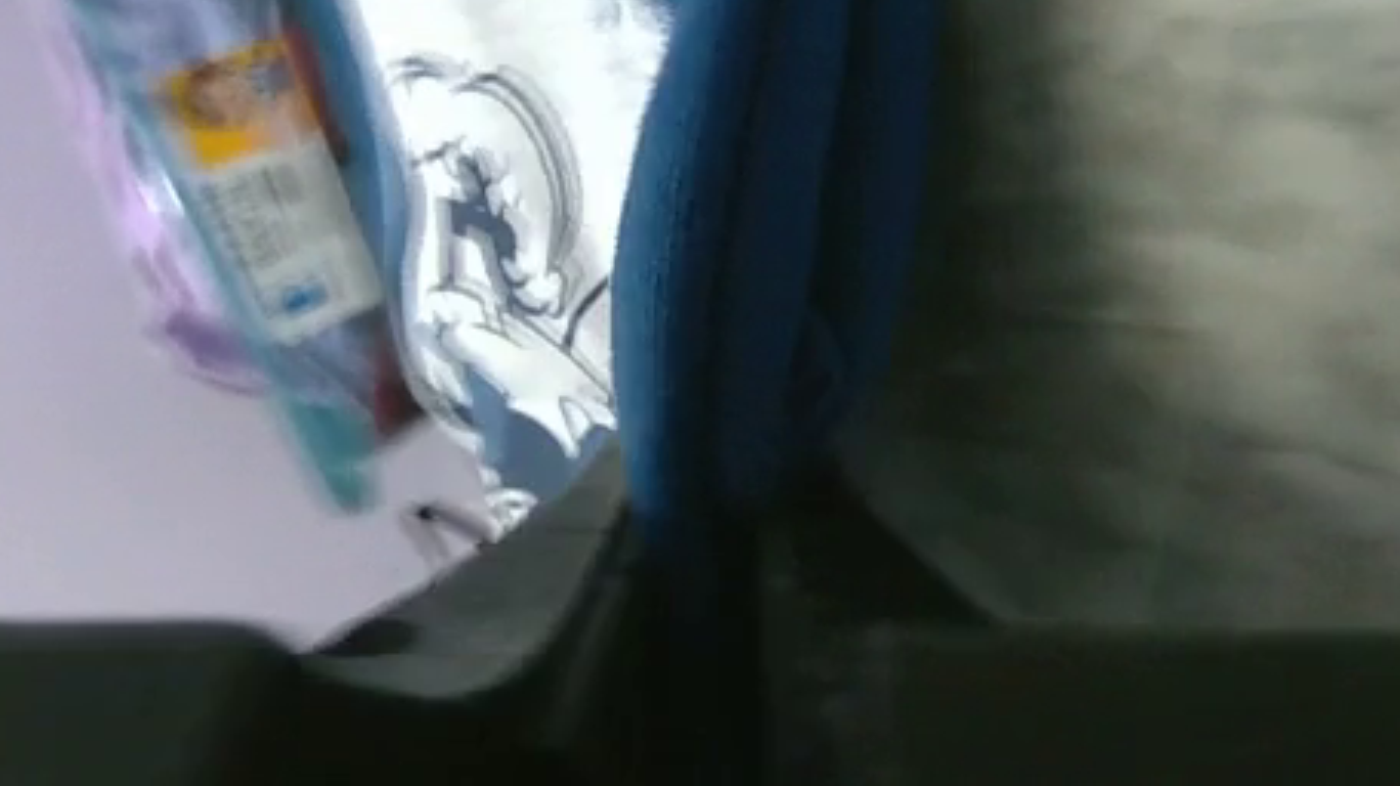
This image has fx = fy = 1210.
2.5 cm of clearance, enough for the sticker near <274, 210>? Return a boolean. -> false
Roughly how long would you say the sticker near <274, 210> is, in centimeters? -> 12.4 cm, roughly.
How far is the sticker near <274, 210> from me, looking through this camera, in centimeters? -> It's about 49.4 cm away.
